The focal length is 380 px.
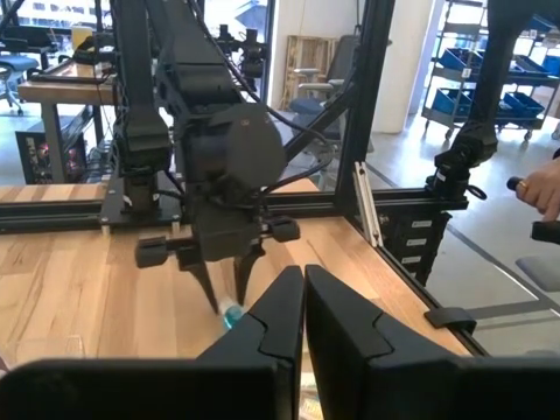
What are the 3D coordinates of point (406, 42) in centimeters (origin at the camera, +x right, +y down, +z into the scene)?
(123.8, -164.0, 372.1)

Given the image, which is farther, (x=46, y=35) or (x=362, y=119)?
(x=46, y=35)

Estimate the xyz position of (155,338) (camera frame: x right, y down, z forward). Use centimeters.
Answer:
(-13.4, 13.9, 40.1)

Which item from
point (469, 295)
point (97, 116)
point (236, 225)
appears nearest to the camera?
point (236, 225)

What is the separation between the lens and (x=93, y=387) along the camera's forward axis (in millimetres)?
34

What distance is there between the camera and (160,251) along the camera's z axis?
389 mm

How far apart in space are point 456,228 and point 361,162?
2.11 meters

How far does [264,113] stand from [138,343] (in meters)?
0.27

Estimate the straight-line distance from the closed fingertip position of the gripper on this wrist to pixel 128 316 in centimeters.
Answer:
37.9

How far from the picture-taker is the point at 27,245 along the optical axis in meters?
0.53

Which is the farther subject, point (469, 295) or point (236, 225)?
point (469, 295)

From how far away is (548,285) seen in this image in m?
0.68

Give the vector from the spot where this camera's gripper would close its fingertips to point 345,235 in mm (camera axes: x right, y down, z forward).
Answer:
(104, 23, 537)

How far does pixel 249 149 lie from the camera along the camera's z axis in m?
0.33

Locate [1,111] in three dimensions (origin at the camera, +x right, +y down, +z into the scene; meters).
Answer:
(-2.923, -1.036, 3.870)

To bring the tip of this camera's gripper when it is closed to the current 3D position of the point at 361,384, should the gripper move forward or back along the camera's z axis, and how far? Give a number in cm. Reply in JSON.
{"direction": "back", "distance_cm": 4.9}

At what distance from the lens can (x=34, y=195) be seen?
2.204ft

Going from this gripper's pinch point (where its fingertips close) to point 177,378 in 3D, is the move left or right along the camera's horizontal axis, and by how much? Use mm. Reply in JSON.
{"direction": "left", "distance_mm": 17}

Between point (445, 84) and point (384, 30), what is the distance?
3.92 meters

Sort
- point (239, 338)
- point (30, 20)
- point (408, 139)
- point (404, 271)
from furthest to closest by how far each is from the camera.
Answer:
point (408, 139)
point (30, 20)
point (404, 271)
point (239, 338)

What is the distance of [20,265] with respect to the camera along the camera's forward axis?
49.0 cm

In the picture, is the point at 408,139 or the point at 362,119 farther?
the point at 408,139

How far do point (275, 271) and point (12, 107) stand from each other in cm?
439.3

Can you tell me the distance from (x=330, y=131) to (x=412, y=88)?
3667mm

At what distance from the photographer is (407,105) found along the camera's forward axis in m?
4.00

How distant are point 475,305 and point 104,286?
70.01 inches

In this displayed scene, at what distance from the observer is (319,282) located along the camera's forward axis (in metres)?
0.09
